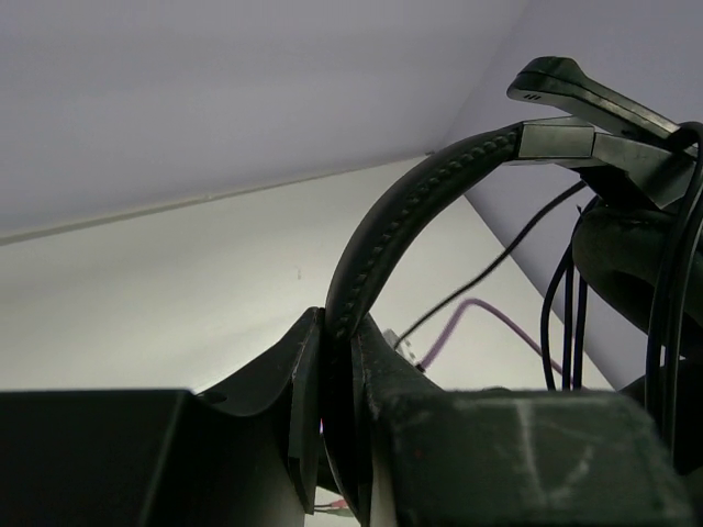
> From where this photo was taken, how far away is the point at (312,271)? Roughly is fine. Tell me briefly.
74 cm or so.
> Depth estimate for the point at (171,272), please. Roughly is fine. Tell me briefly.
The camera is 66 cm from the point at (171,272).
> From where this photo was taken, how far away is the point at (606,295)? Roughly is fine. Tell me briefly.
Around 16 cm.
